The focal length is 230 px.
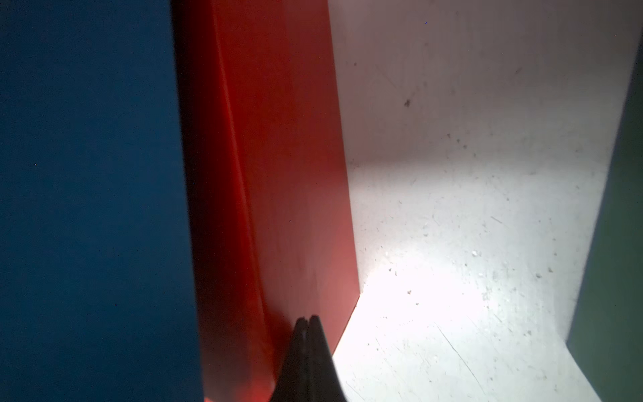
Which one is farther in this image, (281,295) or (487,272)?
(487,272)

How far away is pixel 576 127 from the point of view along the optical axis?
12.0 centimetres

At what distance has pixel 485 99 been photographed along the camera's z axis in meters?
0.135

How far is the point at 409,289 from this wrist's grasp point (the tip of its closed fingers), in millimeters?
108

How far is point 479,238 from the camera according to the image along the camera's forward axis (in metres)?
0.147

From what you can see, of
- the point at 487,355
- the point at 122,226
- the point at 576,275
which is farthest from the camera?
the point at 487,355

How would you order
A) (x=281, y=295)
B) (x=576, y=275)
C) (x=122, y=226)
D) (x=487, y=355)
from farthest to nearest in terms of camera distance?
(x=487, y=355), (x=576, y=275), (x=281, y=295), (x=122, y=226)

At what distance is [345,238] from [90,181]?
14.1 centimetres

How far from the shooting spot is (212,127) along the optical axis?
7.7 centimetres

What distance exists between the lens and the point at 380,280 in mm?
182

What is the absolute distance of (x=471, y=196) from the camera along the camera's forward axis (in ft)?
0.477

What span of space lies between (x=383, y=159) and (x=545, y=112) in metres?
0.089

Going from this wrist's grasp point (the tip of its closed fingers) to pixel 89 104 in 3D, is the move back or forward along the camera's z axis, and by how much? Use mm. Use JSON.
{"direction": "back", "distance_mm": 39}

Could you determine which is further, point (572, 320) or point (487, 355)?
point (487, 355)

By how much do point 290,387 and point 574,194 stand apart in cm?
17.0

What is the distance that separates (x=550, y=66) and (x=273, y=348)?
7.44 inches

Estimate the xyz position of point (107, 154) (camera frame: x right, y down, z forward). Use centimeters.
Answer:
(-5.3, -1.1, 5.8)

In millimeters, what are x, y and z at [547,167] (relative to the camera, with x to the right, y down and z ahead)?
(133, -18, 127)

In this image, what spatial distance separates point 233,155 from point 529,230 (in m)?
0.171

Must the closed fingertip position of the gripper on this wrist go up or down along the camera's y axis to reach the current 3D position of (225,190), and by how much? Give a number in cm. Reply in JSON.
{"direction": "up", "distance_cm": 5.4}

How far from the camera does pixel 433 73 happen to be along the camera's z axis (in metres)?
0.144

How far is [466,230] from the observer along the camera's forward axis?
14.9 centimetres

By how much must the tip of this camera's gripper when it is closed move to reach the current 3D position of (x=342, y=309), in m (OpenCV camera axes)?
(0.020, 0.018, 0.058)

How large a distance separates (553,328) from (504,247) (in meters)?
0.052

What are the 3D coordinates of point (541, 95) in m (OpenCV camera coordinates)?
(0.126, -0.054, 0.124)

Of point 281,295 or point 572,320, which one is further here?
point 572,320

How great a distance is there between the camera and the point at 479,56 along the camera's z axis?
133 mm
